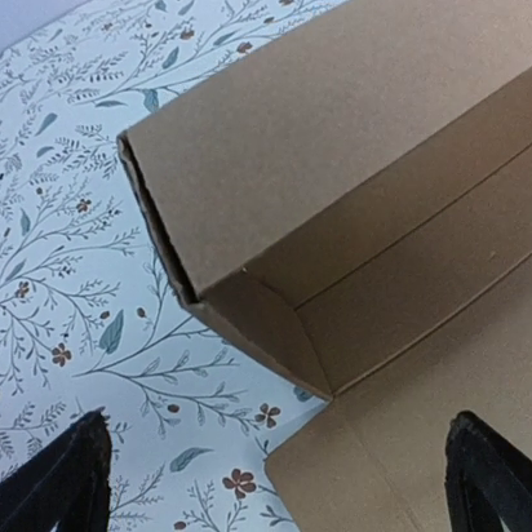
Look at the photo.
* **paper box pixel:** (385, 145)
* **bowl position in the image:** not visible
